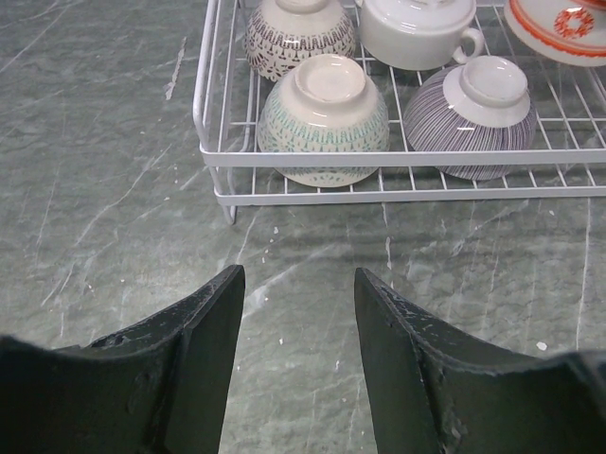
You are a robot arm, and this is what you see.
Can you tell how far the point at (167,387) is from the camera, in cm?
7.8
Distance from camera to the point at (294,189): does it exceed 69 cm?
no
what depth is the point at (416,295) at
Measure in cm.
31.2
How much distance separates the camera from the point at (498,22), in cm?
47.9
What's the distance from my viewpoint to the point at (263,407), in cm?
27.2
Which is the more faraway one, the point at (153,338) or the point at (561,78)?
point at (561,78)
